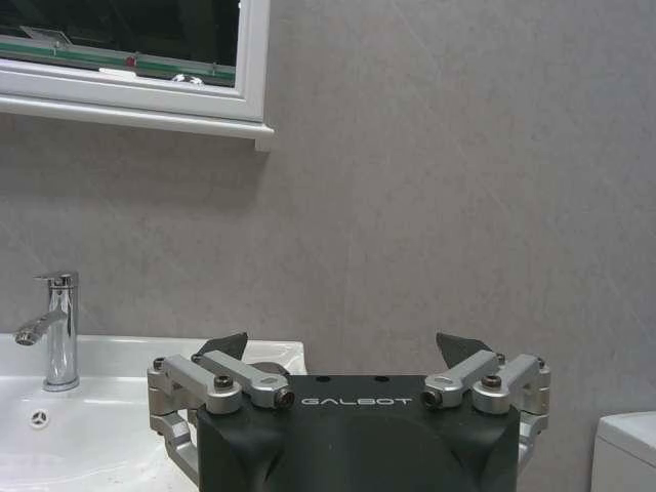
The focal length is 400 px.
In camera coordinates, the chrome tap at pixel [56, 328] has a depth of 0.617 m.
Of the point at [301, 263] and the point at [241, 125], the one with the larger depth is the point at [301, 263].
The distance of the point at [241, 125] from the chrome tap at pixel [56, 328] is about 0.431 m.
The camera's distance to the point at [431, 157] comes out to 0.812 m.
